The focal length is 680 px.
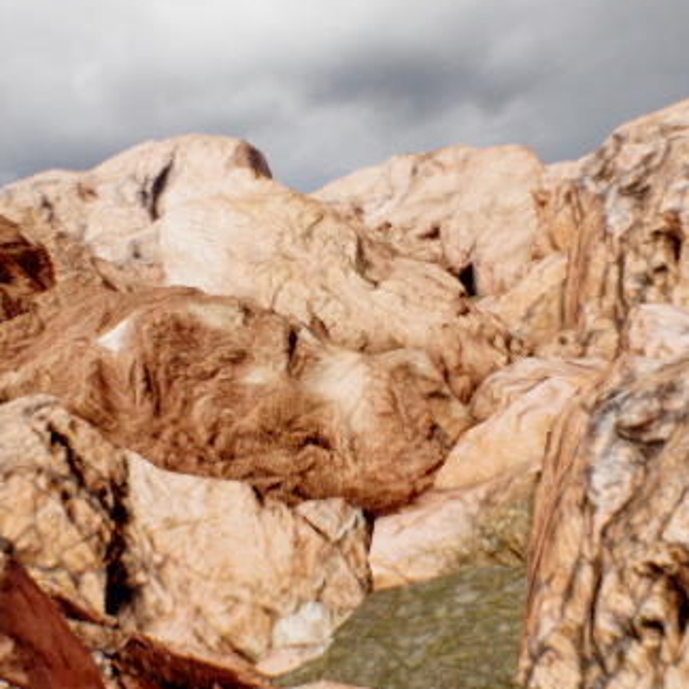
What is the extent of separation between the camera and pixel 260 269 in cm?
3876

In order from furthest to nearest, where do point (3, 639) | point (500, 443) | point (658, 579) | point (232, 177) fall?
point (232, 177) > point (500, 443) > point (658, 579) > point (3, 639)

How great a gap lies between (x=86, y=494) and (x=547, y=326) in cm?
3763

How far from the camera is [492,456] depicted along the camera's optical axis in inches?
1214

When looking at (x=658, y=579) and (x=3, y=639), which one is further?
(x=658, y=579)

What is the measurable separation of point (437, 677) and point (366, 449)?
11531 millimetres

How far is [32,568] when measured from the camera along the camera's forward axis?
82.3 feet

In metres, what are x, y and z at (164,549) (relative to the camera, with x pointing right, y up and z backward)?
(-7.12, -8.06, -27.10)

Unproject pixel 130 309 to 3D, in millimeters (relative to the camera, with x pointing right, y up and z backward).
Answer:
(-9916, 1672, -31170)

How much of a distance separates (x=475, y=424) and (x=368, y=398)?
628cm

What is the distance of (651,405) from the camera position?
61.9 feet

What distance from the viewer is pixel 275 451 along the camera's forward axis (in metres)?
29.9

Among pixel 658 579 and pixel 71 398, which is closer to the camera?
pixel 658 579

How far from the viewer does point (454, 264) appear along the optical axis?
78581mm

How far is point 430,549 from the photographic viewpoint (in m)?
28.0

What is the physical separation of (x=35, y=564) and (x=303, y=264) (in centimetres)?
2032

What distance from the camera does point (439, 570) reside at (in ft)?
91.3

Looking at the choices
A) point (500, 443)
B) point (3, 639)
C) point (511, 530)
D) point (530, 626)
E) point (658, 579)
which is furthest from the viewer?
point (500, 443)

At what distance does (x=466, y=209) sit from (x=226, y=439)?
5649cm

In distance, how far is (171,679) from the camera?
1855 cm

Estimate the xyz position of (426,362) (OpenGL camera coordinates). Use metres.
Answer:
(4.11, -0.85, -34.64)

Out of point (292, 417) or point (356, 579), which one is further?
point (292, 417)

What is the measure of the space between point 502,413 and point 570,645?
14.7 metres
